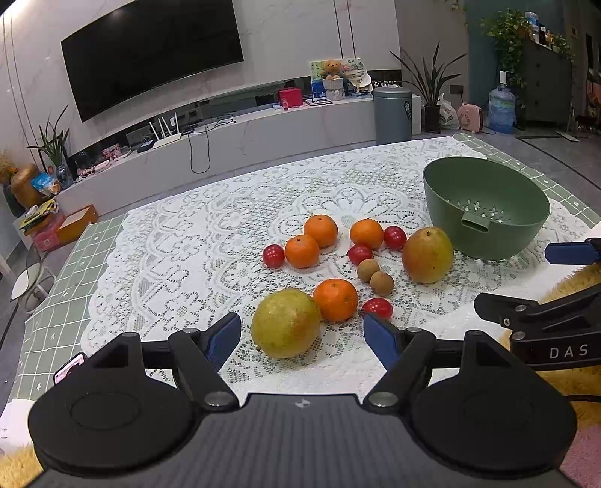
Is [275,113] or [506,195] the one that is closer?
[506,195]

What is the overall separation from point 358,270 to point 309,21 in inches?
77.56

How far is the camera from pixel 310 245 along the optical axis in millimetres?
354

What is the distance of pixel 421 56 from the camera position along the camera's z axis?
1.71 meters

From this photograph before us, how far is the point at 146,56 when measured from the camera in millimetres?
1282

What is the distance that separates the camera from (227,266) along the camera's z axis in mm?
396

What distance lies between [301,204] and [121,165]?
5.441 ft

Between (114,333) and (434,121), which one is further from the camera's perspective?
(434,121)

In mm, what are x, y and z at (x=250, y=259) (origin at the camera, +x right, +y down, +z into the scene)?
(-73, 13, 400)

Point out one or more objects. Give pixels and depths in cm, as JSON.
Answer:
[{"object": "pear", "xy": [286, 324], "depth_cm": 24.1}]

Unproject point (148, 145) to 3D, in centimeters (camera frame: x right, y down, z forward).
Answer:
(-104.0, -71.3, 160.8)

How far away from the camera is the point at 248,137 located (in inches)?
65.56

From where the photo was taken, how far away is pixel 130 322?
332mm

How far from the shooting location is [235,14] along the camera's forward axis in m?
1.32

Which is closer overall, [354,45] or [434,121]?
[354,45]

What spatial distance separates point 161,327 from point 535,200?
0.56 m

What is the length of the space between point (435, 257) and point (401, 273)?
0.07 m

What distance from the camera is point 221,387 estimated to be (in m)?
0.07
